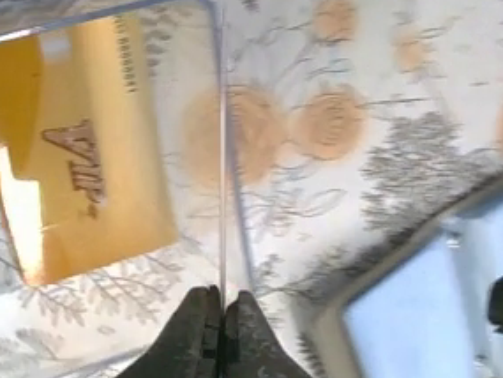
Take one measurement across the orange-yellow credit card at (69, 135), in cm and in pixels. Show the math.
Real size ≈ 7.8 cm
Edge pixels: (44, 33), (101, 265)
Size in pixels = √((101 - 44)² + (265 - 33)²) = 239 px
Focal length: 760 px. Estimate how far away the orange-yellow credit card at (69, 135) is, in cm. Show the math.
Distance from the camera = focal length · real size / size in pixels = 760 · 7.8 / 239 = 24.8 cm
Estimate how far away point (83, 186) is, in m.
0.24
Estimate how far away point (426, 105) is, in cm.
30.6
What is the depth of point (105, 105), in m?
0.24
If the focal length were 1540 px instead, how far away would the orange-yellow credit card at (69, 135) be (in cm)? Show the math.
Distance from the camera = focal length · real size / size in pixels = 1540 · 7.8 / 239 = 50.3 cm
